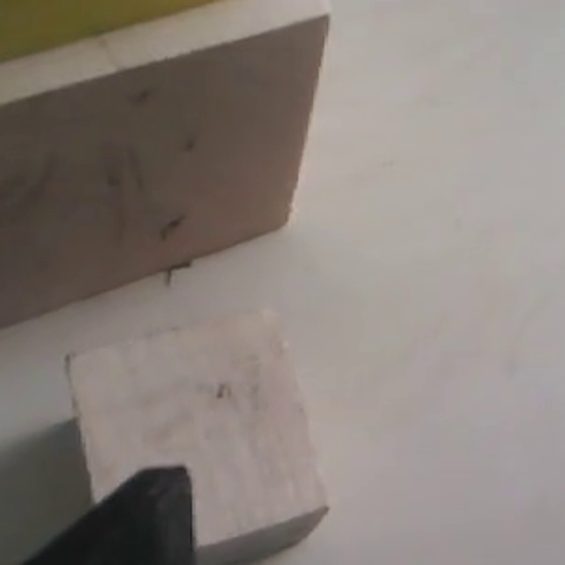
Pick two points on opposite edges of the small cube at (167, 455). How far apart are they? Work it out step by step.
Physical size ≈ 3.8 cm
Edges: (89, 475), (307, 422)
Size in the image = √((307 - 89)² + (475 - 422)²) = 224 px
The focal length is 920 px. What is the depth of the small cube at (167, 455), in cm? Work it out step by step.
Distance from the camera = focal length × physical size / size in the image = 920 × 3.8 / 224 = 15.6 cm
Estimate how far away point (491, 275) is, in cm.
23.4
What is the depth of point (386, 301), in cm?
22.5
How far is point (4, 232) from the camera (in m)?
0.168
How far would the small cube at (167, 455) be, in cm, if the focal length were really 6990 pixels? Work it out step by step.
Distance from the camera = focal length × physical size / size in the image = 6990 × 3.8 / 224 = 118.6 cm
